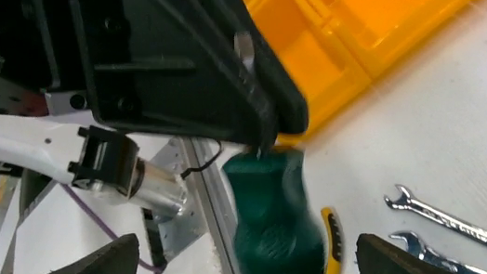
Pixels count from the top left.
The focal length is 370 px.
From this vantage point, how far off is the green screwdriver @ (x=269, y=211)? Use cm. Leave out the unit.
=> 12.8
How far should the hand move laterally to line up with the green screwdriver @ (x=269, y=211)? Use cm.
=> 0.9 to the right
